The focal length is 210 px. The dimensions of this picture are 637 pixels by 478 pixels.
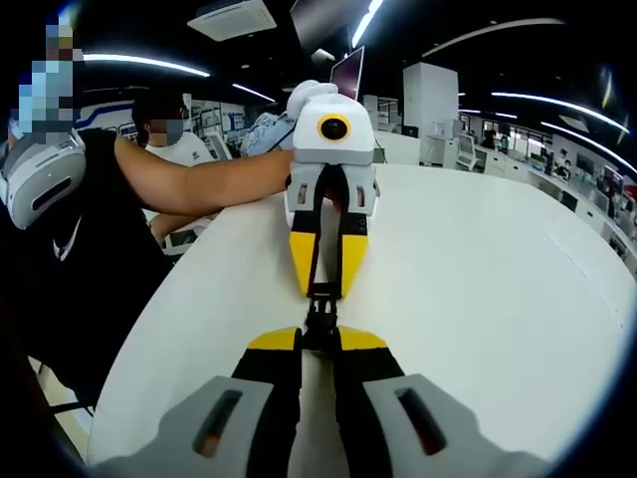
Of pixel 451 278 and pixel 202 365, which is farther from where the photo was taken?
pixel 451 278

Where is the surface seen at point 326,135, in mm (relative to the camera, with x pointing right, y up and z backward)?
(8, 84, -160)

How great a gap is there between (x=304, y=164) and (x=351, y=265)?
0.339 feet

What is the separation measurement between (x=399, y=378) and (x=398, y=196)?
33.3 cm

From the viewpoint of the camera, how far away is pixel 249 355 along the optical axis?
79mm

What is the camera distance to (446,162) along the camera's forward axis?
311.4 centimetres

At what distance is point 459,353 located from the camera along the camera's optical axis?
0.330 ft

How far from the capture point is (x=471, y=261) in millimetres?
181

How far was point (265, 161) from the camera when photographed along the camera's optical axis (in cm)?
30.2

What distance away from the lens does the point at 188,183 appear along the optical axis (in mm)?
298

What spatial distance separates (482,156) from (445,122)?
1.71 metres

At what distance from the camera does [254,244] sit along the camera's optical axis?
0.760 feet

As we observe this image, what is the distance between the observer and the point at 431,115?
3.52 meters

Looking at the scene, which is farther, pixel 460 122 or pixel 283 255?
pixel 460 122

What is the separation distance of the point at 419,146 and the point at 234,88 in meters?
5.26

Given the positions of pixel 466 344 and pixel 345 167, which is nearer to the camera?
pixel 466 344

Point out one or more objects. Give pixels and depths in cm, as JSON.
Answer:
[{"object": "buckle", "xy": [318, 314], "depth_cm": 13.9}, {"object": "table", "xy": [478, 299], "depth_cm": 13.7}]

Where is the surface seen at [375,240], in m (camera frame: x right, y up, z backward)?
(0.065, -0.004, -0.227)
